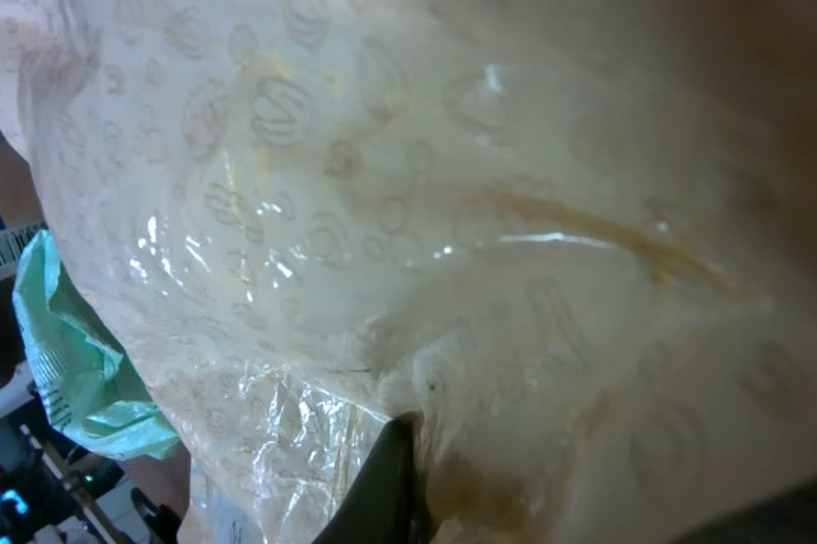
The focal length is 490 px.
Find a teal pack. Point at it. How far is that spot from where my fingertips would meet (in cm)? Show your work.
Where the fingertips would meet: pixel (439, 450), depth ~ 9.5 cm
Teal pack: pixel (100, 407), depth ~ 14.8 cm
Forward = object depth - fingertip depth = 14.8 - 9.5 = 5.3 cm
Right of the fingertips ~ -10.3 cm
Down from the fingertips ~ 0.7 cm
Total distance = sqrt(forward**2 + right**2 + down**2) = sqrt(5.3**2 + (-10.3)**2 + 0.7**2) = 11.6 cm
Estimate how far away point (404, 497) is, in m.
0.067
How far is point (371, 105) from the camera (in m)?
0.067
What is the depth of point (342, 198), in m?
0.072
